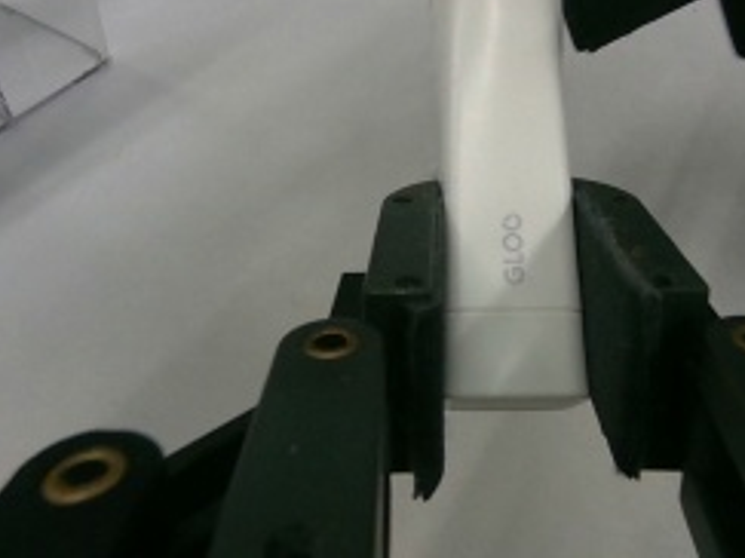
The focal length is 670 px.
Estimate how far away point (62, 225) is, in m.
0.18
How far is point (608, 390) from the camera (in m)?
0.07
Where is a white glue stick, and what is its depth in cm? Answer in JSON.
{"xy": [504, 154], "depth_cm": 8.8}
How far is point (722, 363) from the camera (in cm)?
6.1
